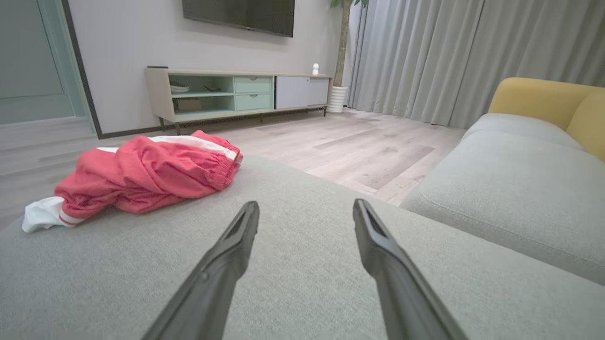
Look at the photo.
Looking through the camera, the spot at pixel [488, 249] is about 0.32 m away.
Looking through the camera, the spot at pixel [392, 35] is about 3.23 m away.
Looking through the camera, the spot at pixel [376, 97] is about 3.63 m away.
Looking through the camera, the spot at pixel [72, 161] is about 1.37 m away.
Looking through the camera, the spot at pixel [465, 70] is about 2.81 m away.
